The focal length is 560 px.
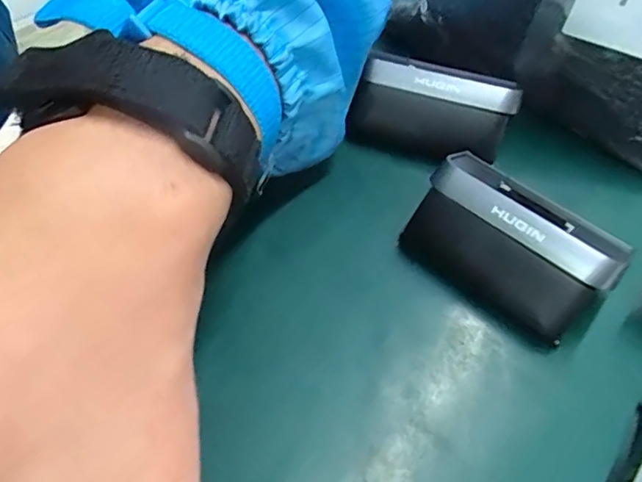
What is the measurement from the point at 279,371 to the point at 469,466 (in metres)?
0.065

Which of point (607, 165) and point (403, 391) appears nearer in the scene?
point (403, 391)

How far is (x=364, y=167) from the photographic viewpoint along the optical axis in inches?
9.78

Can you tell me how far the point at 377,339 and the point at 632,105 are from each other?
0.152 meters

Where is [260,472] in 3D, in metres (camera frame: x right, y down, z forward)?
(-0.018, 0.067, 0.163)

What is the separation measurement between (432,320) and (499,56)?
130mm

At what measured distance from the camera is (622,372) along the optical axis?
0.190 metres

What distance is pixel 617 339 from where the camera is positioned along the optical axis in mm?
200

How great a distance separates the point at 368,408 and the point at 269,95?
0.105 meters

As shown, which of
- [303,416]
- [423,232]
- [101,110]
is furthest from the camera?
[423,232]

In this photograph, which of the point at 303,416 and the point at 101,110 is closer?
the point at 101,110

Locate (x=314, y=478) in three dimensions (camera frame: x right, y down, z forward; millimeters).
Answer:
(-2, 69, 163)

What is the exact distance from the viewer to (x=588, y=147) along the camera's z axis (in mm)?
260

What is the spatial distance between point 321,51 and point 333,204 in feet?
0.207

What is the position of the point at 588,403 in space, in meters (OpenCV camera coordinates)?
(0.088, 0.053, 0.183)

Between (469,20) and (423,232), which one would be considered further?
(469,20)

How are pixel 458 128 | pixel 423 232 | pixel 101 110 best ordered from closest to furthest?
pixel 101 110
pixel 423 232
pixel 458 128

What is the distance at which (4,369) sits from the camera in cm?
9.9

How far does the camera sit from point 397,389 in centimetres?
18.3

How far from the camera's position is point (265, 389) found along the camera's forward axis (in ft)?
0.588

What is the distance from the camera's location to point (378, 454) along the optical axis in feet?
0.557

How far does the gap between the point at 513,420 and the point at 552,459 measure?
0.016 metres

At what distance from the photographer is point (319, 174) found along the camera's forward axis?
0.786ft
